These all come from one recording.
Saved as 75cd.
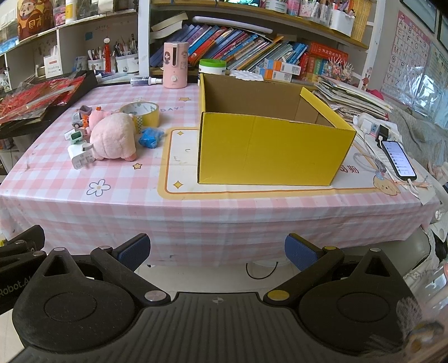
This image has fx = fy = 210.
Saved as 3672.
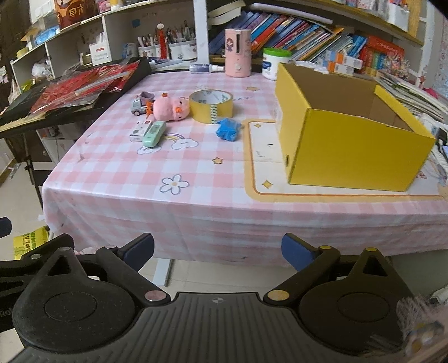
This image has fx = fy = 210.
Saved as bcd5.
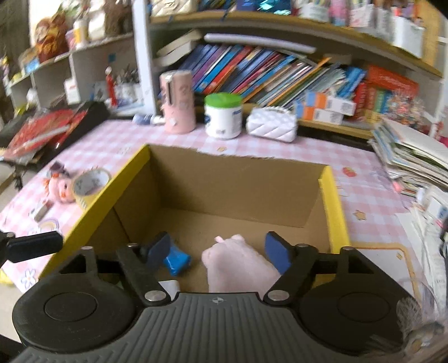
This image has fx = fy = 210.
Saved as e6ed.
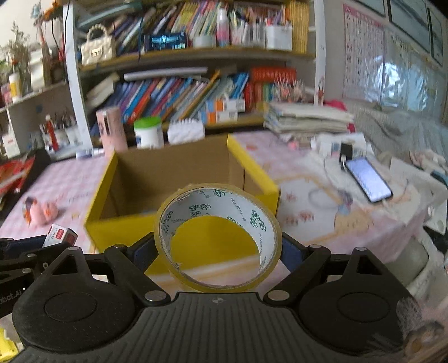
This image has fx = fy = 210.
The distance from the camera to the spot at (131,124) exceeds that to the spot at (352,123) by 6.1 inches.
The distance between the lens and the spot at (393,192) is 15.2 inches.
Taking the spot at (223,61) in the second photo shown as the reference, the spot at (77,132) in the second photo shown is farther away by 12.7 inches.
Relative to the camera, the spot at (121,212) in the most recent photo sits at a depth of 14.3 inches.
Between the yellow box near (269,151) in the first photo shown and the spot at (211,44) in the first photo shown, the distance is 25.3 inches.
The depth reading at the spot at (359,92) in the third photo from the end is 13.5 inches.
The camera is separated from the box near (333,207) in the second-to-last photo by 7.3 inches.
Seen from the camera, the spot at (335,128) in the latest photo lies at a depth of 23.8 inches.
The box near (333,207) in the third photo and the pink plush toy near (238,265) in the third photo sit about 4.3 inches from each other.
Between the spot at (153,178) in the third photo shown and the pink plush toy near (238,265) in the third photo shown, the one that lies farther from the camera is the spot at (153,178) in the third photo shown.
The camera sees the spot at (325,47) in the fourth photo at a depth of 25.2 inches.
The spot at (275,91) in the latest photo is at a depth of 30.6 inches.
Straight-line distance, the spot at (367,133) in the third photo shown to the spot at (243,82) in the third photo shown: 16.3 inches.
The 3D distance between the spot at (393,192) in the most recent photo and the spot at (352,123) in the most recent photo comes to 12.2 inches.
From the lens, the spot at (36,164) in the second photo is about 62.3 inches away.
